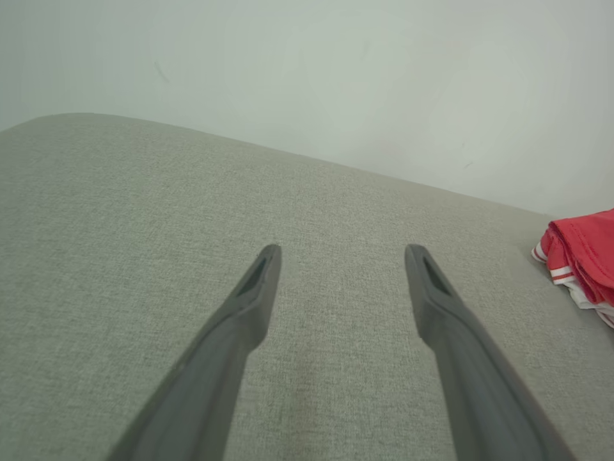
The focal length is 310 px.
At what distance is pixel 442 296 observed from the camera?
77 millimetres

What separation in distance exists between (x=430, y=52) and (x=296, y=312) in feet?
1.562

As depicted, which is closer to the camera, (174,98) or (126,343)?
(126,343)

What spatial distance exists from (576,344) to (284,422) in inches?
9.10

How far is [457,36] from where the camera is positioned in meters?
0.451

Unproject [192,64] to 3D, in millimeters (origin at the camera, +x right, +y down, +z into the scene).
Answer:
(-181, -262, 499)

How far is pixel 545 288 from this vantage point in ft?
0.873

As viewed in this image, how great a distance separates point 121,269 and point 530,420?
215mm

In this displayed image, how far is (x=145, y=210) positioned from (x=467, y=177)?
22.33 inches

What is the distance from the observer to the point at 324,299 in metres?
0.208

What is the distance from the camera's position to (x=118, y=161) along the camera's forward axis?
299 mm

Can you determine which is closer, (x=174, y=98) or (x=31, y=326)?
(x=31, y=326)

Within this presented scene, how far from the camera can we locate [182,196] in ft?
0.879

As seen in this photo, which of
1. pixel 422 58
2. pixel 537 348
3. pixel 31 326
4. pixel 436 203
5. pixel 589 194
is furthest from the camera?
pixel 589 194

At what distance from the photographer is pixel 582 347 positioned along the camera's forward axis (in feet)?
0.721

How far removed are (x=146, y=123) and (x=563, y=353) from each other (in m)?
0.484

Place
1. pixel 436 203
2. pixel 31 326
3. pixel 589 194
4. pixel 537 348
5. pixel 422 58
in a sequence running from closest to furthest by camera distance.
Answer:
pixel 31 326, pixel 537 348, pixel 436 203, pixel 422 58, pixel 589 194

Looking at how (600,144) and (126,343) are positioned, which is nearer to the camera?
(126,343)

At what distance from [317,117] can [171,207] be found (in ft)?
1.166

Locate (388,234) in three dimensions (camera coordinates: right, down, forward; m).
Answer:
(0.074, 0.004, 0.280)

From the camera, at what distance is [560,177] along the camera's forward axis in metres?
0.580

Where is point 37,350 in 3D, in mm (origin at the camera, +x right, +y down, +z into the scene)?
(-131, 59, 159)

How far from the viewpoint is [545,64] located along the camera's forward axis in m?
0.464
